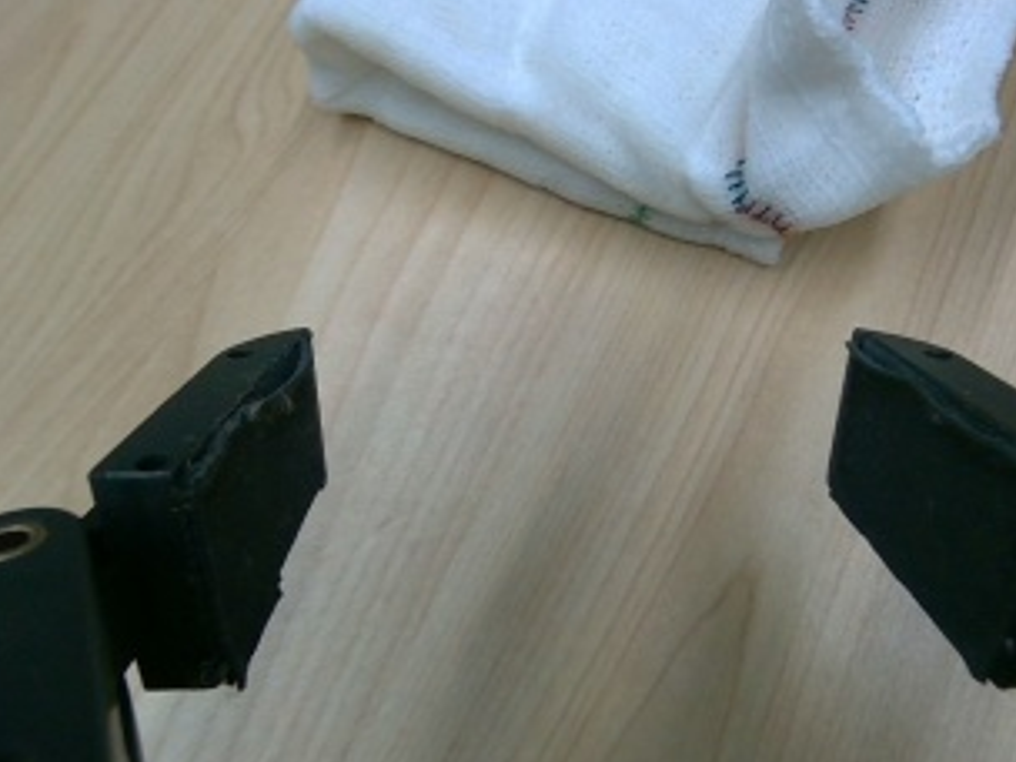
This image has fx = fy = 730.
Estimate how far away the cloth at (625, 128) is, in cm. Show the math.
True size ≈ 12.4 cm
Edge pixels: (392, 128), (997, 128)
Size in pixels = 997 − 392 = 605 px
Distance = focal length × true size ÷ size in pixels = 730 × 12.4 ÷ 605 = 15.0 cm
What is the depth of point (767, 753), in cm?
11.7
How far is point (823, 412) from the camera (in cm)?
13.7
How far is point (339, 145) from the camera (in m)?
0.181
